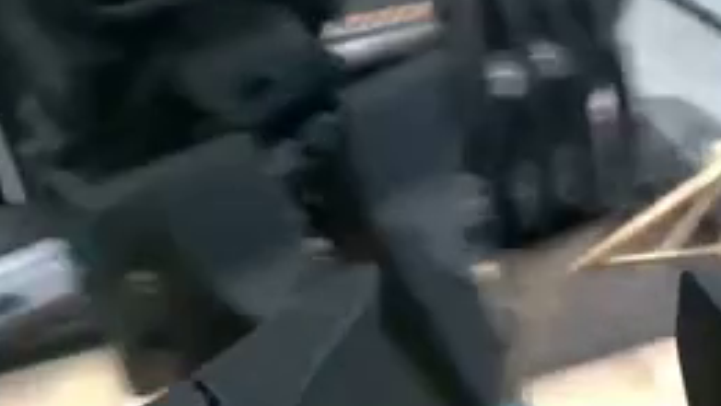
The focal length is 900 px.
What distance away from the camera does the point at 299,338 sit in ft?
0.283

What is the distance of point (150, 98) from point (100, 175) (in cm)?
1.6

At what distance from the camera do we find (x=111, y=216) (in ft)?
0.488

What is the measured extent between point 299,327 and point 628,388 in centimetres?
43.9

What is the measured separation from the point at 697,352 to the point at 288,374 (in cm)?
4.6

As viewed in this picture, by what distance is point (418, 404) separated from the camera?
14.8 cm

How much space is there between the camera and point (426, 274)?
156 millimetres

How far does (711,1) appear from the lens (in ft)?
9.479

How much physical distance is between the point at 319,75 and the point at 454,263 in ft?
0.155

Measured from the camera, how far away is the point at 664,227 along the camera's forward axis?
502 mm

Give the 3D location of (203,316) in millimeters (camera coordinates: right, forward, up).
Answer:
(-27, 161, -19)

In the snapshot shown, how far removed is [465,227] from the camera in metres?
0.166

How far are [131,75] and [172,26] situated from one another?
0.039 feet

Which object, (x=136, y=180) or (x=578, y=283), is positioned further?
(x=578, y=283)

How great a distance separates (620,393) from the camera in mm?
489

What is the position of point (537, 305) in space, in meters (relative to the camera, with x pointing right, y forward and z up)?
(0.098, 0.490, -0.056)

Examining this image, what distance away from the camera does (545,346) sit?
1.642 feet

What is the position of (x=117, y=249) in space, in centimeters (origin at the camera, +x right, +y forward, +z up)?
(-3.9, 15.1, -0.7)

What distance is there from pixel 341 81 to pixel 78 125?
0.049m
